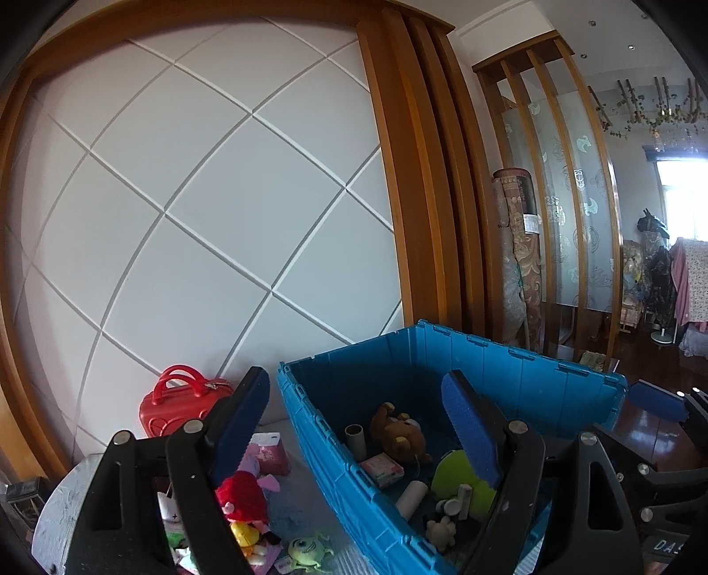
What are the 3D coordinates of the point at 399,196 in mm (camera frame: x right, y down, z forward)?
(150, -338, 833)

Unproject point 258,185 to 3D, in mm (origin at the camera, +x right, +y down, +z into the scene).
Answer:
(-291, -352, 745)

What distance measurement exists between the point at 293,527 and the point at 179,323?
0.63 meters

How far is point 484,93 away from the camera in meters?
1.16

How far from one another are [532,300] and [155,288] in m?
1.53

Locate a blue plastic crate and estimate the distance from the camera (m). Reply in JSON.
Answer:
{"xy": [487, 367], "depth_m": 0.521}

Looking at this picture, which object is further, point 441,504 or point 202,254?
point 202,254

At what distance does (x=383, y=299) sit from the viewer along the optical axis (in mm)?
982

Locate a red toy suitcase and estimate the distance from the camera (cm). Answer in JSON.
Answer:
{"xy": [182, 407], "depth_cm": 54.9}

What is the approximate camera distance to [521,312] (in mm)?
1029

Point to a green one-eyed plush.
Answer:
(308,551)

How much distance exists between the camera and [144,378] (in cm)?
64.4

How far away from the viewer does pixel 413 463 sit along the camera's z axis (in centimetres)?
54.4

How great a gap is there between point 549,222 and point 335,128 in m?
1.18

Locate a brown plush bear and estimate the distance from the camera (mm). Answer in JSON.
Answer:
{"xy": [398, 431], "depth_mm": 565}

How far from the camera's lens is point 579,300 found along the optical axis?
1.06 metres

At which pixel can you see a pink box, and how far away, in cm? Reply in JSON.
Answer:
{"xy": [382, 470], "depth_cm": 52.3}

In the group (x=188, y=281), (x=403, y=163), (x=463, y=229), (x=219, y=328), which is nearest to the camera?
(x=188, y=281)

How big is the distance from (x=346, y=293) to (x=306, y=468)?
0.56 metres

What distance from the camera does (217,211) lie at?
70.3cm

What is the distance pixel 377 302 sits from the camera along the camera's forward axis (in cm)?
97.3

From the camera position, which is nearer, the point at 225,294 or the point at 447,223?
the point at 225,294
